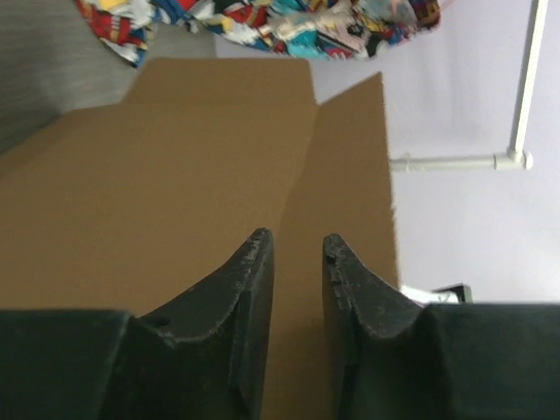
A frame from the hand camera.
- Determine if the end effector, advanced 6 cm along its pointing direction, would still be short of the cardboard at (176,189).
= Yes.
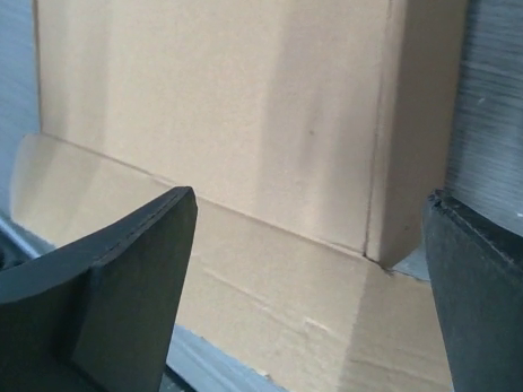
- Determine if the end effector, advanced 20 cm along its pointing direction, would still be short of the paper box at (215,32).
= No.
